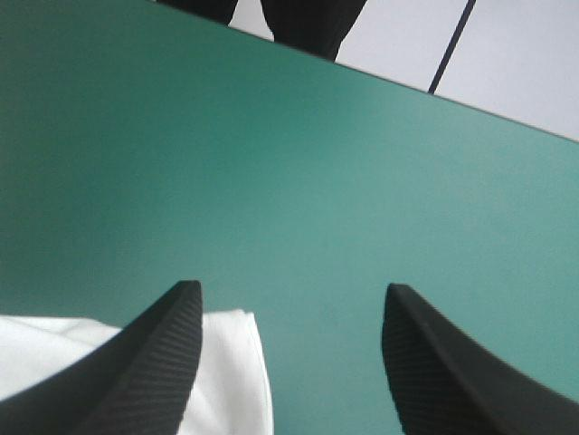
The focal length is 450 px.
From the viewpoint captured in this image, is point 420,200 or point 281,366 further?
point 420,200

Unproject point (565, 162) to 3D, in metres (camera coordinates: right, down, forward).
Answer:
(0.205, -0.025, 0.334)

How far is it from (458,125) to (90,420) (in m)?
0.320

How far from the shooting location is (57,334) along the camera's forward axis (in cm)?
21.5

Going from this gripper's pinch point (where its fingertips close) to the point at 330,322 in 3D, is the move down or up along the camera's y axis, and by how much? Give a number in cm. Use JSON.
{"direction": "down", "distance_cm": 3.7}

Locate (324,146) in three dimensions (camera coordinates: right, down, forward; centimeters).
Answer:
(2.4, -3.4, 30.0)

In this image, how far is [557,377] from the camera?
0.258 metres

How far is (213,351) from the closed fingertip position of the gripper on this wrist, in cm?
11.4

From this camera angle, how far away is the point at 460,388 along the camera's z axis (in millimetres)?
74

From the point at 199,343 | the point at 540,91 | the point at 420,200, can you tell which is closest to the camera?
the point at 199,343

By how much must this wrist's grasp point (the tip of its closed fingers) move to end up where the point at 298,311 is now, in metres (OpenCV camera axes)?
(0.004, 0.031, 0.124)

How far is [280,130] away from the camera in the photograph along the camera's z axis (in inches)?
11.77

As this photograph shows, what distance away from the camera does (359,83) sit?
330 millimetres

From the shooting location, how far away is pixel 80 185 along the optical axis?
25.6cm

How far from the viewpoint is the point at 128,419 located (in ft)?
0.233

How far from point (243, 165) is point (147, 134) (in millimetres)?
63

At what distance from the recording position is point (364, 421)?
0.228 metres

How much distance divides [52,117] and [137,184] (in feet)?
0.225

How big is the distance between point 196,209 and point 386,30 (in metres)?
1.355

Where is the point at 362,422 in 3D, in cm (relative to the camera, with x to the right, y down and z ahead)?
(3.7, 11.4, 22.7)

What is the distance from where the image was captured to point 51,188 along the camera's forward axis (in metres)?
0.252

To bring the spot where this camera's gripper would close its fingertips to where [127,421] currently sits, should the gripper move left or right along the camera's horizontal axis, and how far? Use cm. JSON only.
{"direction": "left", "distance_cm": 2.7}

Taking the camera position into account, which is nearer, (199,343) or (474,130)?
(199,343)

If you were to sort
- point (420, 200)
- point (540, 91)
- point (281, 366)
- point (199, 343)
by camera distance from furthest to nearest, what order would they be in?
point (540, 91) → point (420, 200) → point (281, 366) → point (199, 343)

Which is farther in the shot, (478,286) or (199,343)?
(478,286)

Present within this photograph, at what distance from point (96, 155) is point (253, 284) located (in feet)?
0.395

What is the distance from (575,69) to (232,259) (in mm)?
1731
